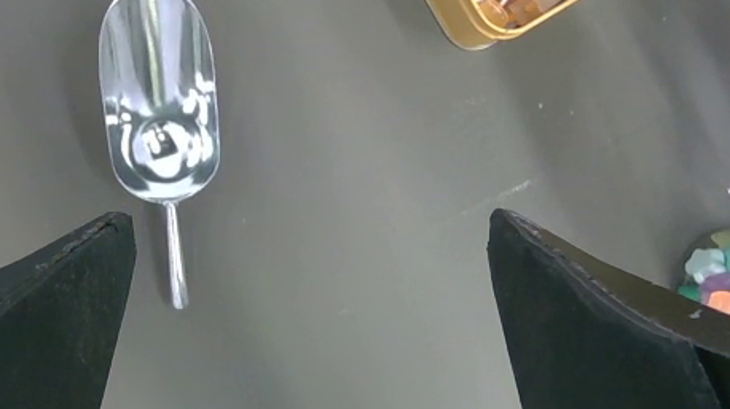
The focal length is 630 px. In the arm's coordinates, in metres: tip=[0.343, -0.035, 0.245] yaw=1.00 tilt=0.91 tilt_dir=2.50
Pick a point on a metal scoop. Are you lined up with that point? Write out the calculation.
Metal scoop: at (156, 67)
Spot straight below the gripper: (281, 194)
Gap right in the image ~ -0.064 m
Gap up in the image ~ 0.066 m
Image right, in the arm's axes = (cos(yaw), sin(yaw)) = (cos(1.00), sin(1.00)) = (0.540, 0.841)
Image up, in the arm's axes = (-sin(yaw), cos(yaw)) = (-0.841, 0.540)
Move = gap right * image right + gap up * image up = -0.064 * (0.540, 0.841) + 0.066 * (-0.841, 0.540) = (-0.090, -0.018) m
New position = tip + move = (0.343, -0.035) + (-0.090, -0.018) = (0.253, -0.053) m
Distance to move = sqrt((-0.090)**2 + (-0.018)**2) = 0.092 m
Lined up (within 0.02 m)? 0.092 >= 0.02, so no
